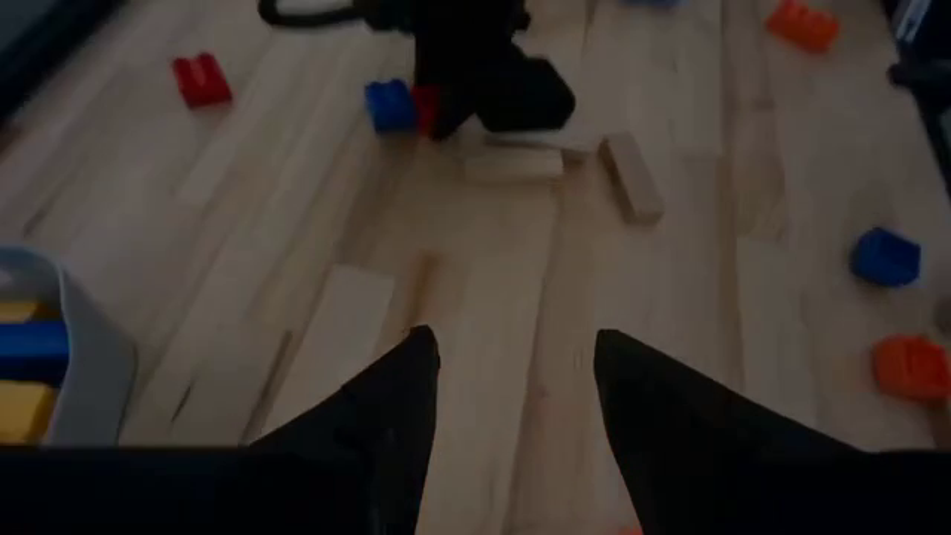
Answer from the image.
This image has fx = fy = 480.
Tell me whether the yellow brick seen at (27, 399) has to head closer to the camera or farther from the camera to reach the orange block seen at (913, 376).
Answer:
farther
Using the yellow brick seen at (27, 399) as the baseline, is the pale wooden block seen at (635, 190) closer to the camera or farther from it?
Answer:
farther
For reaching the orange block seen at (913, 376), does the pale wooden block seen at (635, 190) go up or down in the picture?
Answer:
down
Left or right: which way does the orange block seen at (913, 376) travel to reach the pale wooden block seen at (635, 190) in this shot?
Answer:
left
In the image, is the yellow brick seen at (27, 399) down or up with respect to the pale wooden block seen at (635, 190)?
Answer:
down
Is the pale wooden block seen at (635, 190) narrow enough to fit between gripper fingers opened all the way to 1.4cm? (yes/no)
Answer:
no
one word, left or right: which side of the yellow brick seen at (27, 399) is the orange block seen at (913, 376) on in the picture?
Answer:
right
